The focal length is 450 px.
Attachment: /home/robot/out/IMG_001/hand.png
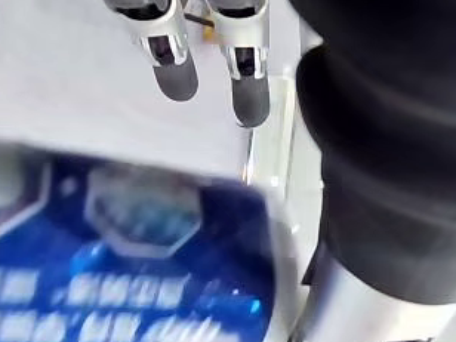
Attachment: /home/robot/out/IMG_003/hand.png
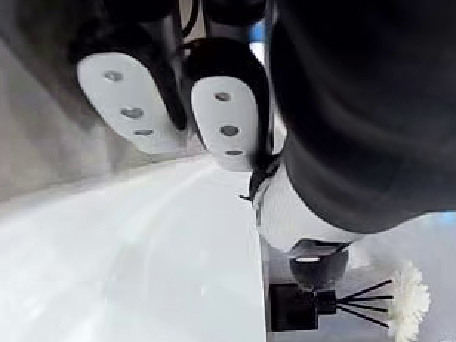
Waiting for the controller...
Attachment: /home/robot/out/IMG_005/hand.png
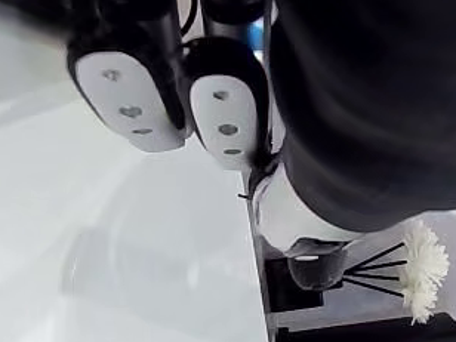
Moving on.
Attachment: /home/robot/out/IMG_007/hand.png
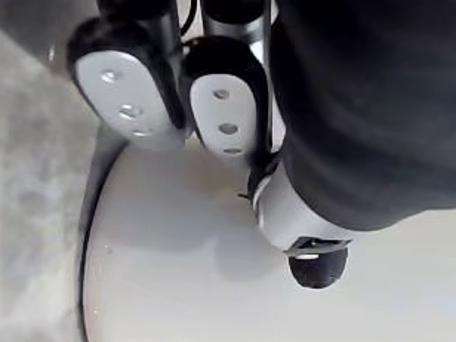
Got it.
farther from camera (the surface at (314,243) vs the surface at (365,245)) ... the surface at (365,245)
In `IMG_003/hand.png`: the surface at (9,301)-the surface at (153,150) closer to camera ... the surface at (153,150)
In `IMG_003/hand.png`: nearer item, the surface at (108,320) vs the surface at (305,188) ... the surface at (305,188)
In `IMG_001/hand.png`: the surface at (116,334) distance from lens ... 0.092 meters
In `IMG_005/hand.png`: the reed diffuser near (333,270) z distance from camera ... 0.130 meters
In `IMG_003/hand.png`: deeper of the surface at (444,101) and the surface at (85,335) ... the surface at (85,335)
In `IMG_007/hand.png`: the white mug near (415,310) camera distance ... 0.133 meters
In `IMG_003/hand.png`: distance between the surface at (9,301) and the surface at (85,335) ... 0.126 meters
